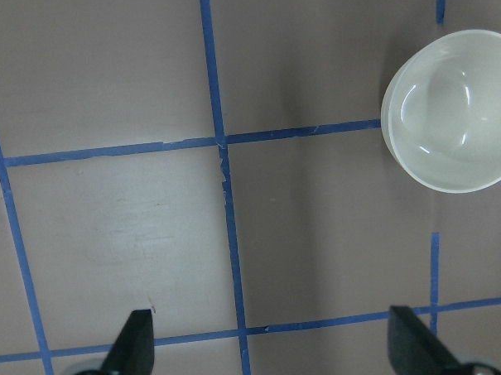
Which ways, and how much each, should the gripper shift so its fingertips land on the bowl at (440, 106)? Roughly is fine.

21 cm to the right, 11 cm up and 28 cm forward from the fingertips.

